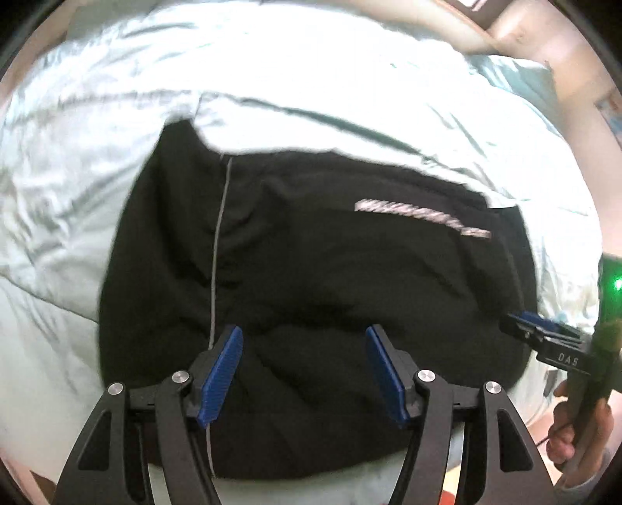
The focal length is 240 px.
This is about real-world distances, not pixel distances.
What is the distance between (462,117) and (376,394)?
62.2 centimetres

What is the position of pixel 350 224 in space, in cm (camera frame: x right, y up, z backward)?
(3.2, 3.0, -17.4)

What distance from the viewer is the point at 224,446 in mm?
117

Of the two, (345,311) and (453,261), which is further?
(453,261)

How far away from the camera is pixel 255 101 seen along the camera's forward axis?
0.284m

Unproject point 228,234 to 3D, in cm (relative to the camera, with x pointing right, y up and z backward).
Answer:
(-5.8, 2.3, -17.1)

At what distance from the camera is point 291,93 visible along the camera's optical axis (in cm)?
30.4

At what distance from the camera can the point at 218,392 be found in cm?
7.7

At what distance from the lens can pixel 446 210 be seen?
203mm

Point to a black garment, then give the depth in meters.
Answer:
[319, 280], 0.163 meters

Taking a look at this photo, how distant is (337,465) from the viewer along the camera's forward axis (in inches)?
5.40

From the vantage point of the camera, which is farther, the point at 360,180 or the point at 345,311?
the point at 360,180

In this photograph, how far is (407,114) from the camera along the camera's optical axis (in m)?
0.367

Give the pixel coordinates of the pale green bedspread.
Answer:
(78,186)

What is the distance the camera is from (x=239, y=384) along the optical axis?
13.9cm

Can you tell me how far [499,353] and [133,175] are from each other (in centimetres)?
46.9

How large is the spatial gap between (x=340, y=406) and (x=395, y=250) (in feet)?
0.399

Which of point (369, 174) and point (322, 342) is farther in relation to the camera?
point (369, 174)

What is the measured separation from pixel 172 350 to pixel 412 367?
0.136m
